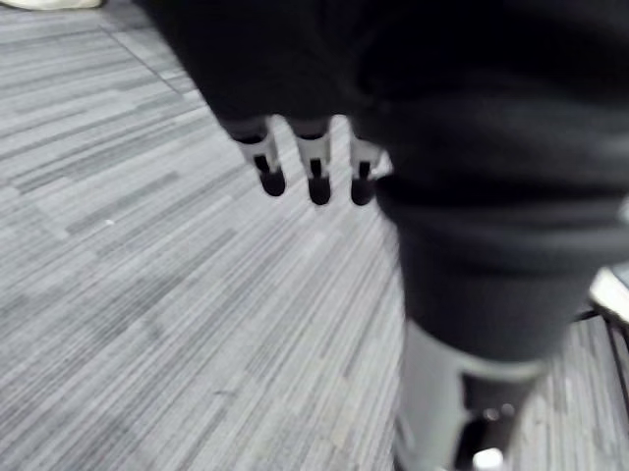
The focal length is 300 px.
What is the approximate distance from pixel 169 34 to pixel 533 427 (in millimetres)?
914

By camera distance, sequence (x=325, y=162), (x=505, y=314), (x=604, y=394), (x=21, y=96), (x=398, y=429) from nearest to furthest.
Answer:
(x=505, y=314), (x=398, y=429), (x=325, y=162), (x=21, y=96), (x=604, y=394)

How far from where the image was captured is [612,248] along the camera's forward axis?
0.060m

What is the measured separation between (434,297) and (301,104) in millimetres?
63

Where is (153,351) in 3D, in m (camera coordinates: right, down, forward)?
(-0.241, 0.153, 0.424)

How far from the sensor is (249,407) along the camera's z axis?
44.5 centimetres

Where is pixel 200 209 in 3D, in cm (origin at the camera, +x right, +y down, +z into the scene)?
(-23.4, -6.7, 56.9)

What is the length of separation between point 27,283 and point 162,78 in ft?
1.795

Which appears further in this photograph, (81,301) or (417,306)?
(81,301)

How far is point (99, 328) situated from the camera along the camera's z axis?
0.409 m

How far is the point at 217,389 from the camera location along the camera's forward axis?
1.437ft

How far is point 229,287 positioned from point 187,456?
0.241 meters

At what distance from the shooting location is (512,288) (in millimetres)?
68

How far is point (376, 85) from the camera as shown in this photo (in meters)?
0.063

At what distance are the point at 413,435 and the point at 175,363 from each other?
416 millimetres

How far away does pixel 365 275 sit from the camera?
68.2 cm

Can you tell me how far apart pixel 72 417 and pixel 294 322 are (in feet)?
1.047

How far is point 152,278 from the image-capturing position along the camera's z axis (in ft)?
1.535

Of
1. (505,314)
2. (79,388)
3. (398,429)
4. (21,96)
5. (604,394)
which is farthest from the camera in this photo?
(604,394)

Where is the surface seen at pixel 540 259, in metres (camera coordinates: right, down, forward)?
(0.045, 0.003, 0.061)

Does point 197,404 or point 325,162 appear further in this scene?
point 197,404

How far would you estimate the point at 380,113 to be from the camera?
66mm

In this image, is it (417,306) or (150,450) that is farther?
(150,450)
